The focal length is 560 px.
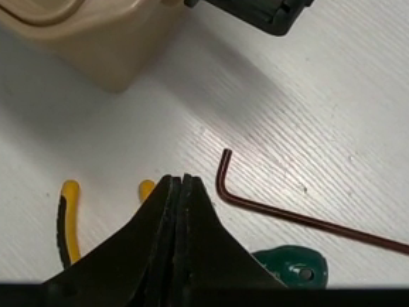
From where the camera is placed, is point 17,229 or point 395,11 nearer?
point 17,229

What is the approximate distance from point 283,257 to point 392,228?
83mm

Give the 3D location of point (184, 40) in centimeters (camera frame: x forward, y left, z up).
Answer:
(38.9, 1.4, 8.0)

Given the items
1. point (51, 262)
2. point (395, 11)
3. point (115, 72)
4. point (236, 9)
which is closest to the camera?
point (236, 9)

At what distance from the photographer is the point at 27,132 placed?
37.9 centimetres

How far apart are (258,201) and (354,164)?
2.75 inches

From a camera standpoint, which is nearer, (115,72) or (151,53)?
(115,72)

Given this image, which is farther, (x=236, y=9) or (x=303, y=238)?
(x=303, y=238)

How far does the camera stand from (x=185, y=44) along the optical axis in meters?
0.389

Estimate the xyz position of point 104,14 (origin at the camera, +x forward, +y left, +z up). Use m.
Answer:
(0.212, 0.039, 0.054)

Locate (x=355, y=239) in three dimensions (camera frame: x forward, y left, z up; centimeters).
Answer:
(36.5, -9.9, -5.6)

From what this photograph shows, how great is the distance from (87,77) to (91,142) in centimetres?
4.5

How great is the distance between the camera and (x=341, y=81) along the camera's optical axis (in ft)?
1.260

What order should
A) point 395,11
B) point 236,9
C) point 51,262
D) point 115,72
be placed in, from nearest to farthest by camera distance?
point 236,9 < point 115,72 < point 51,262 < point 395,11

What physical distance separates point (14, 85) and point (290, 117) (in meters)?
0.193

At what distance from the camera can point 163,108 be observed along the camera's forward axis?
0.381m

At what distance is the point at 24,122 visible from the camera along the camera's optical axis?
0.380 metres

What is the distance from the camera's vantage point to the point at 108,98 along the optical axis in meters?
0.382

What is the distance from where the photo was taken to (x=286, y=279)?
13.30 inches

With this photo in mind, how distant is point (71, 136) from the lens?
37.8 cm

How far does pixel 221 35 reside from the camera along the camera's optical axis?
39.0cm

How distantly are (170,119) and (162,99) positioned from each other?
0.050 feet

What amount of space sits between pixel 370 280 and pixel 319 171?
7.7cm
